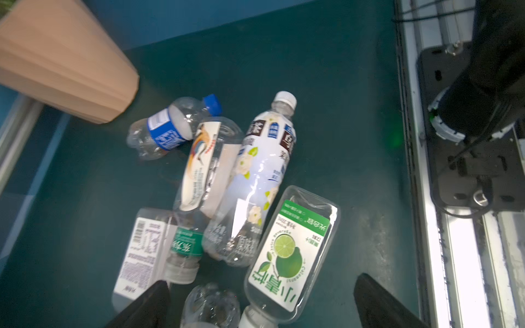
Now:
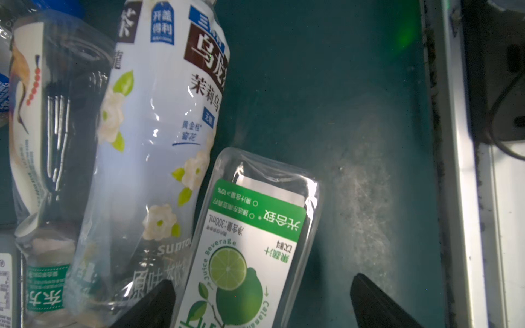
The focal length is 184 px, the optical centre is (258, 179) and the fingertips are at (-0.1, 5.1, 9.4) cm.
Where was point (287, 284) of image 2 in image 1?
[317, 258]
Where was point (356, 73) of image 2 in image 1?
[365, 157]
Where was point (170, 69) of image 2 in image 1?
[273, 148]
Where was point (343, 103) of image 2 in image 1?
[356, 172]
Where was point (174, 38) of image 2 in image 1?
[277, 136]
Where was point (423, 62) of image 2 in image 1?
[406, 157]
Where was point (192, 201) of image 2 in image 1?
[267, 210]
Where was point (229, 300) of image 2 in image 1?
[283, 263]
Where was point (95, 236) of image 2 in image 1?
[225, 215]
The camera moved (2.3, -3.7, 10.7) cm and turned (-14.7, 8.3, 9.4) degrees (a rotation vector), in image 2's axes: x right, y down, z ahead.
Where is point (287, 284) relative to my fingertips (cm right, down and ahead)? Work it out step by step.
Same point in image 1: (317, 258)
Lens distortion: small
Without the rotation = (317, 258) rotated by (14.7, -8.3, -9.4) degrees = (293, 198)
Disparity in y = 198 - 284 = -86 px
Pixels from centre = 198 - 179 = 19 px
Depth = (focal length × move down - pixels from centre × move ahead) / disparity = (184 × (-3.7) - 19 × 10.7) / (-86) = (-680.8 - 203.3) / (-86) = -884.1 / (-86) = 10.3 cm
Right of the camera ≈ 1.7 cm
Down from the camera ≈ 5.5 cm
From the fingertips = (right, down, depth) - fingertips = (1.7, 5.5, 10.3) - (-0.1, 5.1, 9.4) = (1.8, 0.4, 0.9) cm
Between the fingers? maybe
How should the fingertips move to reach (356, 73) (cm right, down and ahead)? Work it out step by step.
Same point in image 1: (365, 157)
Lens distortion: small
Without the rotation = (365, 157) rotated by (14.7, -8.3, -9.4) degrees = (330, 94)
Disparity in x = 330 - 356 = -26 px
Pixels from centre = 330 - 258 = 72 px
Depth = (focal length × move right - pixels from centre × move ahead) / disparity = (184 × 2.3 - 72 × 10.7) / (-26) = (423.2 - 770.4) / (-26) = -347.2 / (-26) = 13.4 cm
Right of the camera ≈ 7.2 cm
Down from the camera ≈ -7.3 cm
From the fingertips = (right, down, depth) - fingertips = (7.2, -7.3, 13.4) - (-0.1, 5.1, 9.4) = (7.3, -12.4, 4.0) cm
Between the fingers? no
